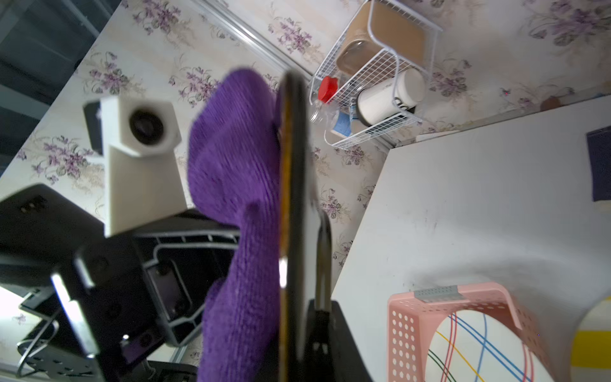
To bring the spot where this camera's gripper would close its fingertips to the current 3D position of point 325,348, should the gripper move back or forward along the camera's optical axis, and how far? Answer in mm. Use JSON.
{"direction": "back", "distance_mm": 28}

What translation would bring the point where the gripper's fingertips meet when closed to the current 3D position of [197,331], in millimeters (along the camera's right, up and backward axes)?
(-61, -22, -22)

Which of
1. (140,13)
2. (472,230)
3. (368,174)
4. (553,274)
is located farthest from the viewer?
(368,174)

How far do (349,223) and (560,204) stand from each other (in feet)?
1.847

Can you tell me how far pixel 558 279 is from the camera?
307 millimetres

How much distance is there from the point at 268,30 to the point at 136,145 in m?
0.678

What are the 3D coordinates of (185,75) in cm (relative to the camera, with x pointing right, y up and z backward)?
(-36.7, 32.1, -64.4)

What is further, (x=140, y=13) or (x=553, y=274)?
(x=140, y=13)

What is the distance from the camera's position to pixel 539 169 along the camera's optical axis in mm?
388

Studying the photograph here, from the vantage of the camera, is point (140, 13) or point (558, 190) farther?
point (140, 13)

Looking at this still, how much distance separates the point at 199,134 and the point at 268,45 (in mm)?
732

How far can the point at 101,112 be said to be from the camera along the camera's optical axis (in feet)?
0.419

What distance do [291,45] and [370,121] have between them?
38.9cm

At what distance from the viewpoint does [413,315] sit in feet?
1.434

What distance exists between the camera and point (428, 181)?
60.2 centimetres

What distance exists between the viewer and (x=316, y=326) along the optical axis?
7.5 cm

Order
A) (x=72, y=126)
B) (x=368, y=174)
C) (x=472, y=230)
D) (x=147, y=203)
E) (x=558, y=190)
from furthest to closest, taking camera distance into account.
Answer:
(x=368, y=174), (x=72, y=126), (x=472, y=230), (x=558, y=190), (x=147, y=203)

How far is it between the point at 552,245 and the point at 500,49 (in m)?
0.349

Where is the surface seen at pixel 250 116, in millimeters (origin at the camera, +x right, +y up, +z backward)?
(-22, 26, -83)

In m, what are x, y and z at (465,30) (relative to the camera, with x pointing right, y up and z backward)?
(0.311, 0.294, -0.423)

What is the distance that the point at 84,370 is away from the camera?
0.539 feet

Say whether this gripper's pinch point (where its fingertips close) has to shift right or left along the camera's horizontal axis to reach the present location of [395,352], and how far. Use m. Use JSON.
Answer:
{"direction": "right", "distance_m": 0.162}

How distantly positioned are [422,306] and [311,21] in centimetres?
67.4

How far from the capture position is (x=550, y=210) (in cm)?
34.9

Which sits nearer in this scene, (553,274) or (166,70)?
(553,274)

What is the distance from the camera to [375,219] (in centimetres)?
73.0

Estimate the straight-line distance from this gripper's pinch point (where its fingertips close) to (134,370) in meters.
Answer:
0.097
